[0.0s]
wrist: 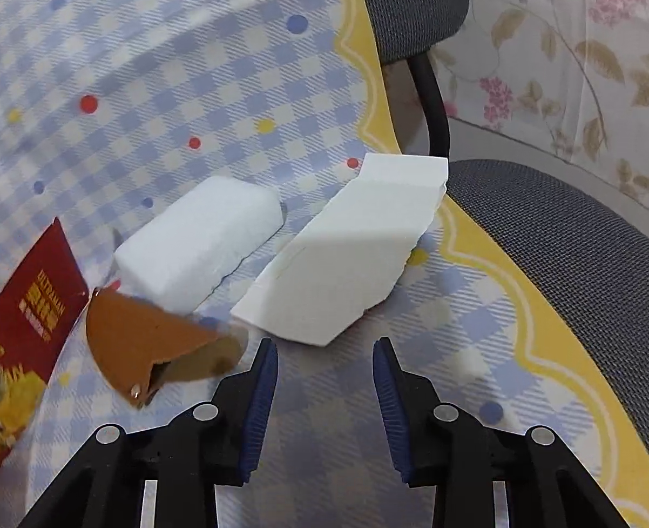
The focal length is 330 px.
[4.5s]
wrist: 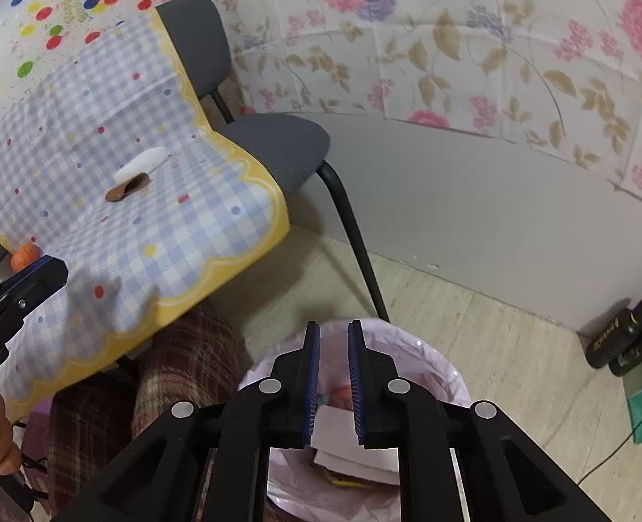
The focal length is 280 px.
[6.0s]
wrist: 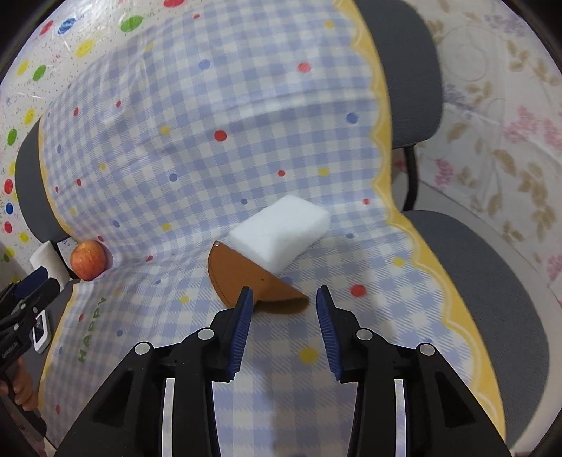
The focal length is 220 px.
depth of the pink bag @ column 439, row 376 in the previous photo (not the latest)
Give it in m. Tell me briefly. Looks like 0.297 m.
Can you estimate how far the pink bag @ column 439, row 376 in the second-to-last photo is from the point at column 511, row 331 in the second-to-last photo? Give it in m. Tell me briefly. Around 0.410 m.
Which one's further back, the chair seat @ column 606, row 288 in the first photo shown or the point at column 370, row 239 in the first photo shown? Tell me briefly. That's the point at column 370, row 239 in the first photo shown.
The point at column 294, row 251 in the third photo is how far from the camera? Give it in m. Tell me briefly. Around 0.227 m.
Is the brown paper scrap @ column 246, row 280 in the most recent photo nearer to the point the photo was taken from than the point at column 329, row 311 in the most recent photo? No.
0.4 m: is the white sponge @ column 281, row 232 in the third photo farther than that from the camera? No.
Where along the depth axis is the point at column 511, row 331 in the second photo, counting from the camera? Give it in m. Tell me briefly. Somewhere near 0.556 m.
